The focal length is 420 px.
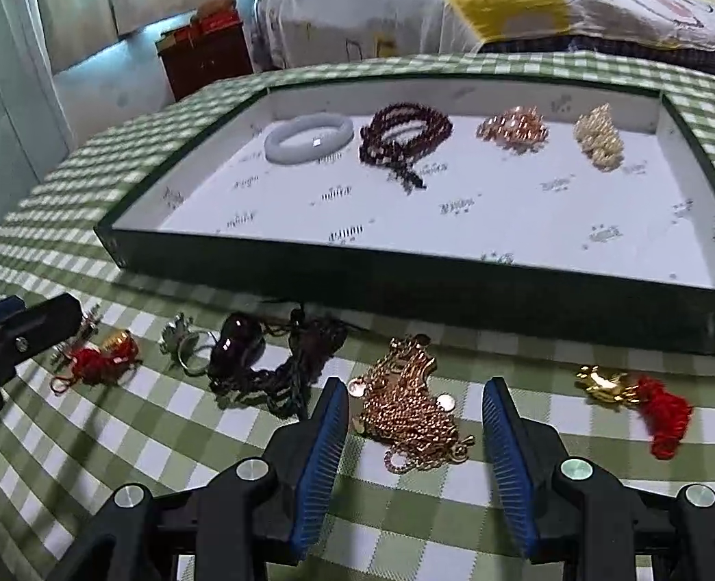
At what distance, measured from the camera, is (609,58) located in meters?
0.411

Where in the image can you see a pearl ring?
(185, 347)

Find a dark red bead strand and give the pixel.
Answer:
(407, 135)

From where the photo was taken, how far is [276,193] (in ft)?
0.853

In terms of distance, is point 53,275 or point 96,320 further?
point 53,275

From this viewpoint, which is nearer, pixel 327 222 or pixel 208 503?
pixel 208 503

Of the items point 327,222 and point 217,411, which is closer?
point 217,411

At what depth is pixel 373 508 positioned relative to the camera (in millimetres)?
117

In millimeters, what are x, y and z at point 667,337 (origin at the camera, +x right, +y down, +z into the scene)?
(110, 18, 121)

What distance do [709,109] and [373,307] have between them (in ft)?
1.190

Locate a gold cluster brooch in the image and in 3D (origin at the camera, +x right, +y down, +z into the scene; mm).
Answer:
[513, 128], at (98, -105, 244)

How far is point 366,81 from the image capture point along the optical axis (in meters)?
0.310

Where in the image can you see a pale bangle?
(311, 138)

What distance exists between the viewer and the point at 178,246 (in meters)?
0.190

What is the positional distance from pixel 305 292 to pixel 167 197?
158 millimetres

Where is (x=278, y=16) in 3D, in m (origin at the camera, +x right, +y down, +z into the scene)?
(-0.382, -1.169, 1.525)

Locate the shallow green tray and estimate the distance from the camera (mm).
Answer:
(417, 303), 157 mm

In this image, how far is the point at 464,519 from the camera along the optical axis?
108 mm

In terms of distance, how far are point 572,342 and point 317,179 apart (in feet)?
0.605

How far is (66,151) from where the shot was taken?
2036 millimetres

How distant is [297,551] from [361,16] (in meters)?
0.931

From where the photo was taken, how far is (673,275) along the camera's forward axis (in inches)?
5.86

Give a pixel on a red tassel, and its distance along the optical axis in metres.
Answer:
(669, 418), 0.103 metres
